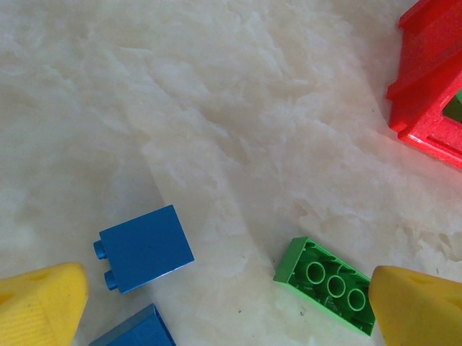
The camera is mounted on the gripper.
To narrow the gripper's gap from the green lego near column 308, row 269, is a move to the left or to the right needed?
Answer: Right.
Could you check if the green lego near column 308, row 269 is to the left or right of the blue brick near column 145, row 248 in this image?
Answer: Right.
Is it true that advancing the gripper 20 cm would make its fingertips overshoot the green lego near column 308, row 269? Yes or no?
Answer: Yes.
